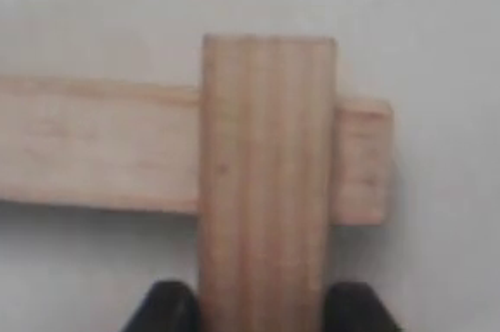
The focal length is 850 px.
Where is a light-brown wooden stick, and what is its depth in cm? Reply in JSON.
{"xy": [267, 92], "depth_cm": 10.3}
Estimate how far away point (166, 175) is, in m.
0.11
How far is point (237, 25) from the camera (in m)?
0.13
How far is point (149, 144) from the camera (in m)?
0.11
